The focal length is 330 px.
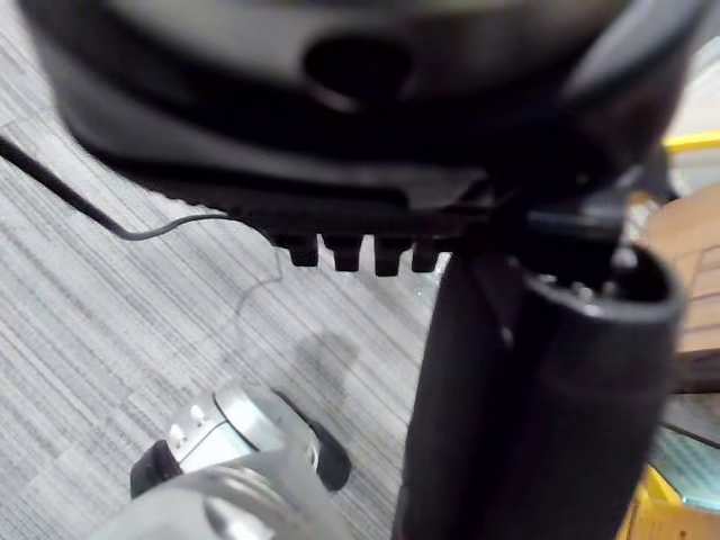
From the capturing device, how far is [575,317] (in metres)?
0.042

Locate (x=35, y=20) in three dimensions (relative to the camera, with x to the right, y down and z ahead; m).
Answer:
(-0.043, -0.034, 0.040)

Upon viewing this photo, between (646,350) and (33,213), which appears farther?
(33,213)

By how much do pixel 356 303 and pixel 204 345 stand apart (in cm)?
26.2

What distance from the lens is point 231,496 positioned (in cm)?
17.8

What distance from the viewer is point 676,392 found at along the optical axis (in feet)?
1.620

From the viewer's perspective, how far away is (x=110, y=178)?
0.555 metres

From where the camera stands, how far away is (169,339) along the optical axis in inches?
20.66

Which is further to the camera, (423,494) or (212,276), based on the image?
(212,276)

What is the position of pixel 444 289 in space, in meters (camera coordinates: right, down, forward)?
(0.014, 0.000, 0.065)

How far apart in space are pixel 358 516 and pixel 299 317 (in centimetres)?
33.8

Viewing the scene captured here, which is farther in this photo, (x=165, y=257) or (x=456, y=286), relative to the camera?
(x=165, y=257)

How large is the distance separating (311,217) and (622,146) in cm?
5.2

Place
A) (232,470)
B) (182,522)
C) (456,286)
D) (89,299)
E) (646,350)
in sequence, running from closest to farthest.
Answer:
1. (646,350)
2. (456,286)
3. (182,522)
4. (232,470)
5. (89,299)

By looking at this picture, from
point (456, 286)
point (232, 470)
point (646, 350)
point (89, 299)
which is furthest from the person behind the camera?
point (89, 299)

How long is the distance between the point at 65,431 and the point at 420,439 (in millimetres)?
614

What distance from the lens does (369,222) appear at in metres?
0.065

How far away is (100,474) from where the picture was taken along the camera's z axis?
466mm

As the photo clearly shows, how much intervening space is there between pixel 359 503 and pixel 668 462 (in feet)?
1.602

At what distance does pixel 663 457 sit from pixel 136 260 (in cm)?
88.7

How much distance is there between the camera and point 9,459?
440mm

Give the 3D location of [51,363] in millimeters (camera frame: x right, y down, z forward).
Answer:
(-458, 102, 475)

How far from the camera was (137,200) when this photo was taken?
21.95 inches
